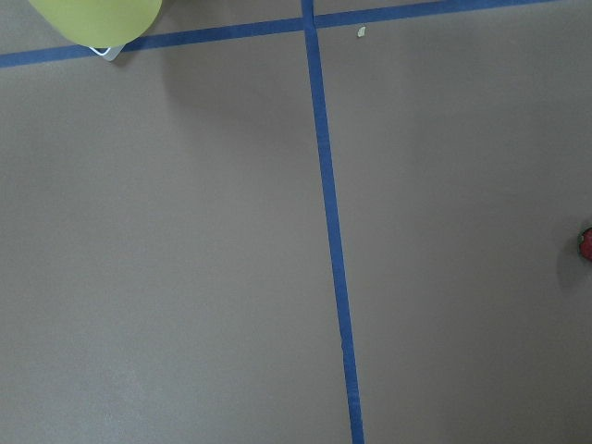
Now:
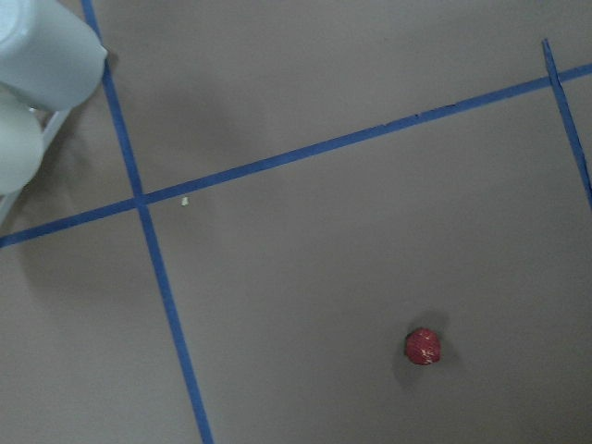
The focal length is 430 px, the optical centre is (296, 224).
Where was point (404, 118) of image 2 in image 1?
out of view
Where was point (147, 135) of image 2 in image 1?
out of view
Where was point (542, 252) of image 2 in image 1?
out of view
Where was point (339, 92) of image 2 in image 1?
out of view
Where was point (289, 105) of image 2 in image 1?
out of view
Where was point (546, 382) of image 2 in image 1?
out of view
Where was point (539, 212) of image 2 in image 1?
out of view
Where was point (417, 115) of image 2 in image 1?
out of view
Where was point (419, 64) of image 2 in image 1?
out of view
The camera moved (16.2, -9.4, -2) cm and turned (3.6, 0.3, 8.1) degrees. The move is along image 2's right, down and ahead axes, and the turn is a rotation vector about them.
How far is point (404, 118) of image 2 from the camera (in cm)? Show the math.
In image 1: out of view, so can't triangulate
Estimated depth ~ 37.0 cm
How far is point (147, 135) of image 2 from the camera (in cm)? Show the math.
In image 1: out of view, so can't triangulate
Estimated depth ~ 36.2 cm
